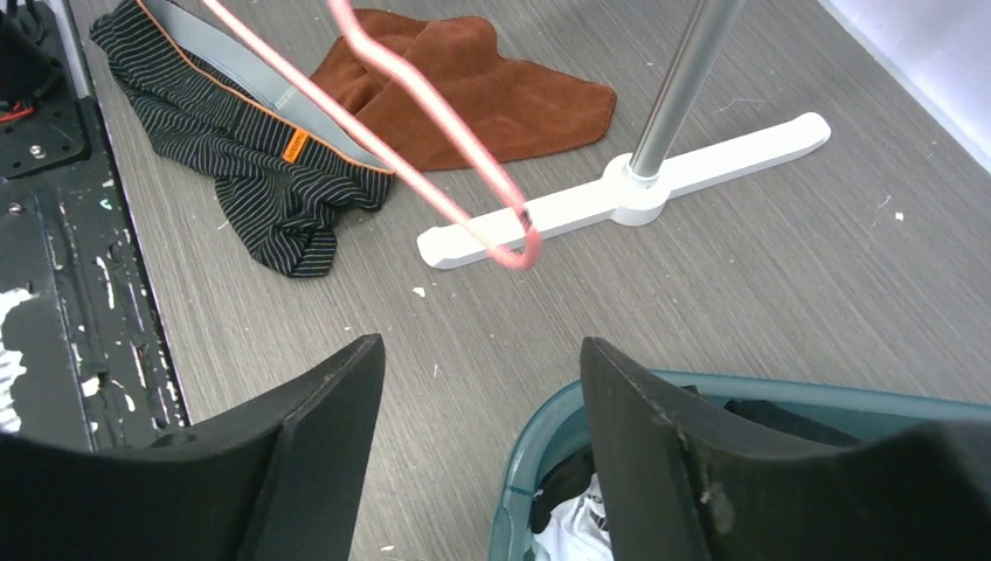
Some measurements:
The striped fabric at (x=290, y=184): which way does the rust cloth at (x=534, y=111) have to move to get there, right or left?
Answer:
Left
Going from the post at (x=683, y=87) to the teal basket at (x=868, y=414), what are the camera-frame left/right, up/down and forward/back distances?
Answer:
Right by 0.104 metres; down by 0.200 metres; back by 0.017 metres
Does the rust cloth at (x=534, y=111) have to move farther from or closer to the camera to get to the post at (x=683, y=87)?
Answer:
Closer
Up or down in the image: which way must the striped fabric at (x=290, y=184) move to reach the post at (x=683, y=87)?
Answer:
Up
